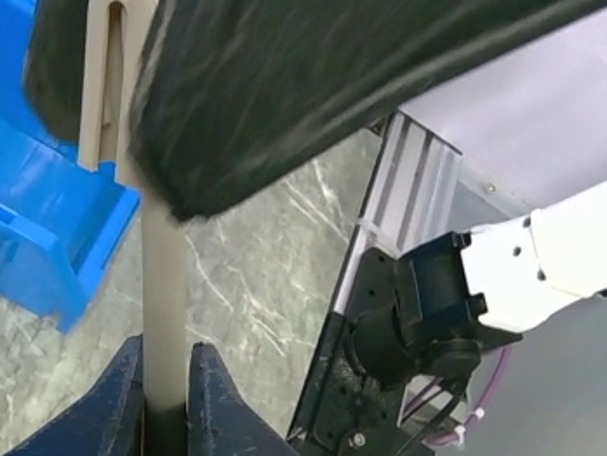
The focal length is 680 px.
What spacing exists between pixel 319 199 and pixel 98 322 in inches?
10.01

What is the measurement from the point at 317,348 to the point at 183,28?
0.507 m

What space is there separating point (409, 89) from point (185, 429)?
0.053 m

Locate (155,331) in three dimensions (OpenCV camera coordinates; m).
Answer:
(-0.023, 0.016, 0.102)

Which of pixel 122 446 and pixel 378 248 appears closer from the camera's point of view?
pixel 122 446

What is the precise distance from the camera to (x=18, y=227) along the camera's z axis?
35.2 centimetres

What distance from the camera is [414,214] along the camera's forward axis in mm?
700

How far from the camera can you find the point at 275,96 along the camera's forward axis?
7.0cm

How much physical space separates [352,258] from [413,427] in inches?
6.13

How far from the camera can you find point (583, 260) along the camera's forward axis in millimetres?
418

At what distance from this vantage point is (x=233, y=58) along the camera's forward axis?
2.60 inches

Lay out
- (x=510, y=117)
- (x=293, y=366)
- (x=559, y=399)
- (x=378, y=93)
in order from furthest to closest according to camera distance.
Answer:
(x=510, y=117) → (x=559, y=399) → (x=293, y=366) → (x=378, y=93)

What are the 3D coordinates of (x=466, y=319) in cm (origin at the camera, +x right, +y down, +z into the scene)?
(10.3, 5.9, 45.2)

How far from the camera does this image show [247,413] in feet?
0.329

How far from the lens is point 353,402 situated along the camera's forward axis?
0.543 metres

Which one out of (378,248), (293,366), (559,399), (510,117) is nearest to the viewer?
(293,366)

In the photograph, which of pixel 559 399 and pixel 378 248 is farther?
pixel 559 399

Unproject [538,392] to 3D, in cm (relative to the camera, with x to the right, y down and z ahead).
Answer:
(22.1, 15.7, 67.4)

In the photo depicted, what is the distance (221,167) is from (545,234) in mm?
394

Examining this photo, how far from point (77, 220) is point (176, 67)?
18.06 inches

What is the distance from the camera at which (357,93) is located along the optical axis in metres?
0.075

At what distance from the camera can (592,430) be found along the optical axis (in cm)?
68.9

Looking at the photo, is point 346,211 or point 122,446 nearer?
point 122,446
